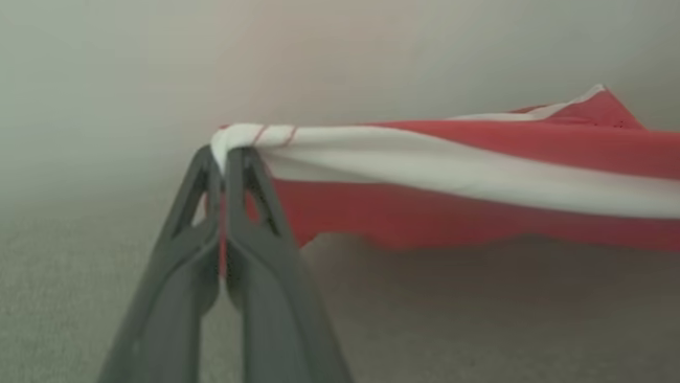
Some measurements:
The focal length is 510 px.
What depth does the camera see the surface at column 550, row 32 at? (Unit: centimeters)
54.0 cm
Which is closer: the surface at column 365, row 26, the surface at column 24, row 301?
the surface at column 24, row 301
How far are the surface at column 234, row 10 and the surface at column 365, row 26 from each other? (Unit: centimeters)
11.8 cm
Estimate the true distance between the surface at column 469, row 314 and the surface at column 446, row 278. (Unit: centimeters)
2.3 cm
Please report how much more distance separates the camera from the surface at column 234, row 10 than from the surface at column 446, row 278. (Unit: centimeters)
10.0 cm
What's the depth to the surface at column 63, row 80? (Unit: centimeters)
34.8 cm
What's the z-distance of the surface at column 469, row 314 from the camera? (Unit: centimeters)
26.3 cm
